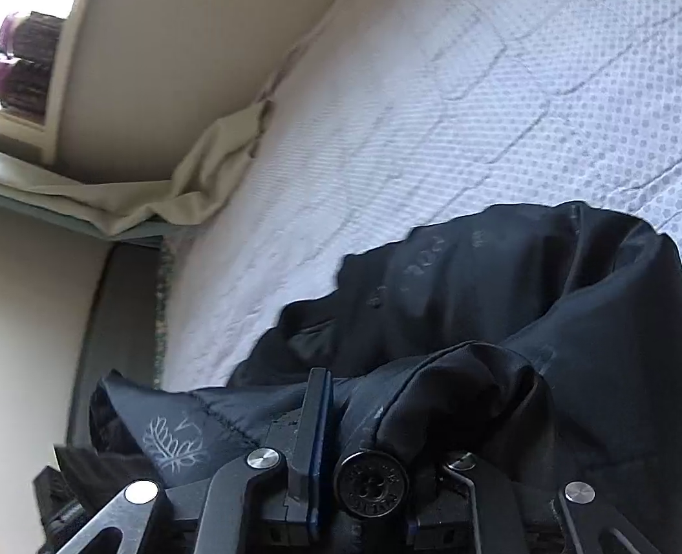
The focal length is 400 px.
distance pixel x=41, y=340 and pixel x=457, y=145
Report lengths in mm.
1198 mm
Estimate how far from the lens pixel x=74, y=106 is. Report lengths in mm.
782 mm
Give me the depth of pixel x=457, y=145. Report lengths in mm.
274 mm
which is nearer, pixel x=225, y=70 or pixel x=363, y=279
Pixel x=363, y=279
I need to know which is nearer the camera, pixel x=41, y=340 or pixel x=221, y=59.
Pixel x=221, y=59
Tell me the distance from the viewpoint to pixel x=104, y=302. Report lengths in mm.
1079 mm
Say how far pixel x=225, y=70 is from pixel x=74, y=106. Report lengths in mm.
422 mm
